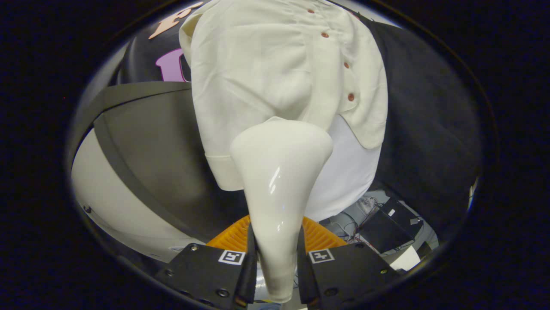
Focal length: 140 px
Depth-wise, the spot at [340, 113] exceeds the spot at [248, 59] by 82 millimetres.
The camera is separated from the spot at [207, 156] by 164 millimetres.
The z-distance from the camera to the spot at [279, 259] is 88 millimetres.
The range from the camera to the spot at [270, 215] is 100 millimetres.
